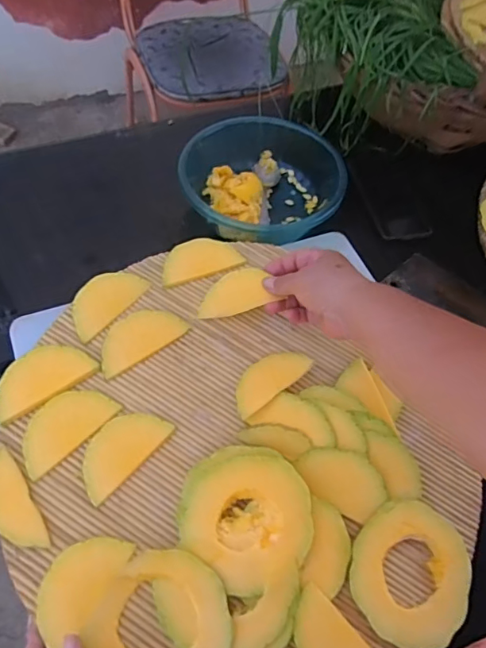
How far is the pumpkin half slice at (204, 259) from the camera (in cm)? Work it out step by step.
Edges: (162, 278), (242, 255)
Real size ≈ 9.2 cm
Apparent size = √((242 - 162)² + (278 - 255)²) = 83 px
Focal length ≈ 510 px
Distance = focal length · real size / apparent size = 510 · 9.2 / 83 = 56.5 cm
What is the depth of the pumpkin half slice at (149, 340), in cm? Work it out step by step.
Edges: (102, 373), (186, 322)
Real size ≈ 10.2 cm
Apparent size = √((186 - 102)² + (373 - 322)²) = 98 px
Distance = focal length · real size / apparent size = 510 · 10.2 / 98 = 53.1 cm
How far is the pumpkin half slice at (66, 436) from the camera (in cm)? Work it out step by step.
Edges: (28, 477), (116, 401)
Real size ≈ 10.6 cm
Apparent size = √((116 - 28)² + (477 - 401)²) = 116 px
Distance = focal length · real size / apparent size = 510 · 10.6 / 116 = 46.6 cm
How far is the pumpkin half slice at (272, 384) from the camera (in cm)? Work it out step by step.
Edges: (239, 414), (310, 359)
Real size ≈ 8.9 cm
Apparent size = √((310 - 239)² + (414 - 359)²) = 90 px
Distance = focal length · real size / apparent size = 510 · 8.9 / 90 = 50.4 cm
